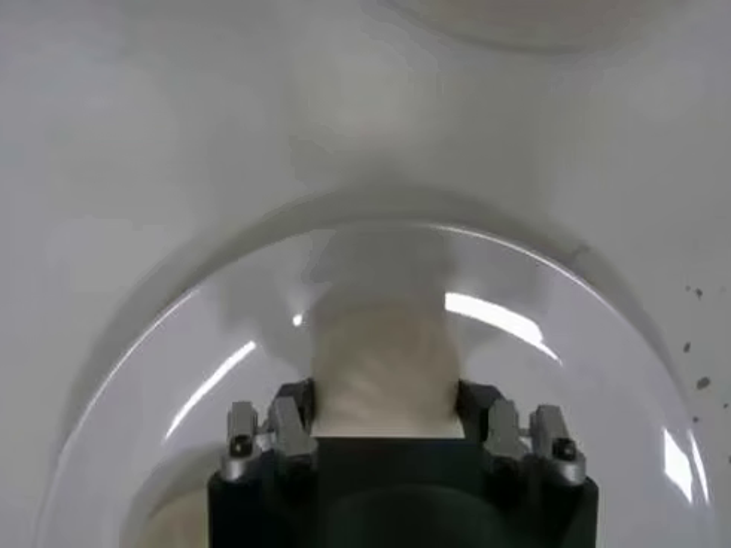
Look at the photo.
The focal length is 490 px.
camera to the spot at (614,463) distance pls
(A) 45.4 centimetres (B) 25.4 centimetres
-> B
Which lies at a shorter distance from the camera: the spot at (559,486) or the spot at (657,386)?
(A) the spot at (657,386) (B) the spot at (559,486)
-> B
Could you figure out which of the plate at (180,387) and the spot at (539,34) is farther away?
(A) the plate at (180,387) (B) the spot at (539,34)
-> B
